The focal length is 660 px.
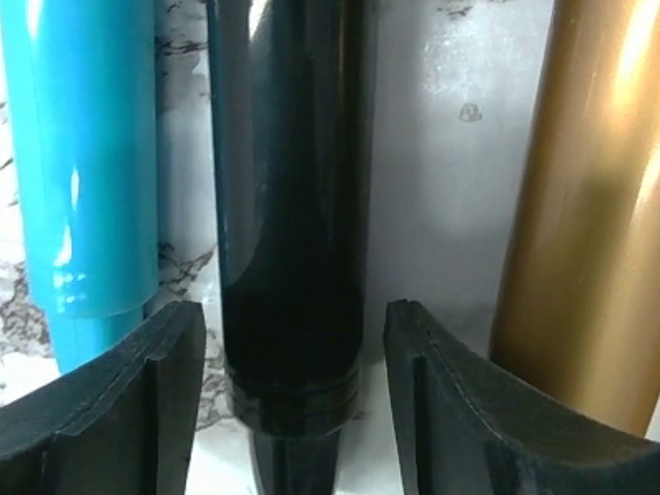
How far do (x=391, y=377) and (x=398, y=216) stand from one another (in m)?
0.04

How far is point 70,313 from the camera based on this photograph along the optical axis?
15.7cm

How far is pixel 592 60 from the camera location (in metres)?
0.10

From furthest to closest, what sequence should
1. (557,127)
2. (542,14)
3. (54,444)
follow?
(542,14), (557,127), (54,444)

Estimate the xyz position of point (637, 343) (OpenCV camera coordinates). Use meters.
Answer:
(0.052, 0.016, 0.110)

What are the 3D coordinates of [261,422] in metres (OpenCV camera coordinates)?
(-0.015, 0.037, 0.140)

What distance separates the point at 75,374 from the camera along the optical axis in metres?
0.10

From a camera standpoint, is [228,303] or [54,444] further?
[228,303]

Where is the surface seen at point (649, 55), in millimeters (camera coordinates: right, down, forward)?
(46, -28, 93)

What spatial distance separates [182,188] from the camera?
170mm

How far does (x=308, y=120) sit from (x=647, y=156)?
55 millimetres

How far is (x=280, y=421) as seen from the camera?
0.14m

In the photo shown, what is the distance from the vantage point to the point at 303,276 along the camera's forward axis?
12.7 cm

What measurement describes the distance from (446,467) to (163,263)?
11.5 cm

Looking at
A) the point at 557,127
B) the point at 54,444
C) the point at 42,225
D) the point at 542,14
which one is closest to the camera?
the point at 54,444

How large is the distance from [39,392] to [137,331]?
29 mm

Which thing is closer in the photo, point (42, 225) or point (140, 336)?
point (140, 336)

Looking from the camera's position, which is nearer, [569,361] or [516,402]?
[516,402]

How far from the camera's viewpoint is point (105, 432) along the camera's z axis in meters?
0.08

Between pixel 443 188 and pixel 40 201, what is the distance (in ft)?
0.30

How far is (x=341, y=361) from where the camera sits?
13.9cm

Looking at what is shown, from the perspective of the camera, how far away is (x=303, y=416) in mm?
139

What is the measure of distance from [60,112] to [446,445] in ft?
0.35
